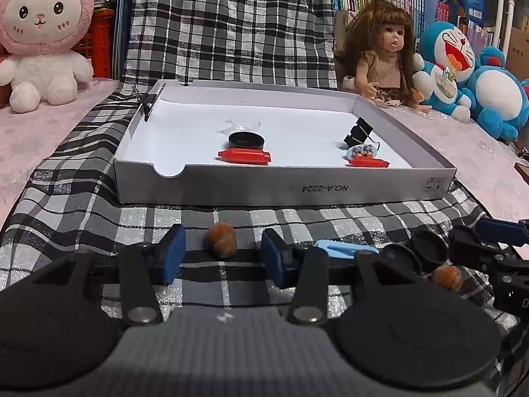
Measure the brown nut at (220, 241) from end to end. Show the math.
Real span ≈ 2.1 cm
Edge pixels: (220, 222), (220, 259)
Span in pixels = 259 - 222 = 37 px
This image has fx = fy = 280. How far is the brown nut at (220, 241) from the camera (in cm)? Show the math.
Distance from the camera = focal length × real span / span in pixels = 280 × 2.1 / 37 = 15.9 cm
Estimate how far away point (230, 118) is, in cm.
34.1
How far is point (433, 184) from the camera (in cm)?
21.0
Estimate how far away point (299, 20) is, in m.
0.48
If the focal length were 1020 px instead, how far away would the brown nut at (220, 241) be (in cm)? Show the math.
Distance from the camera = focal length × real span / span in pixels = 1020 × 2.1 / 37 = 57.9 cm
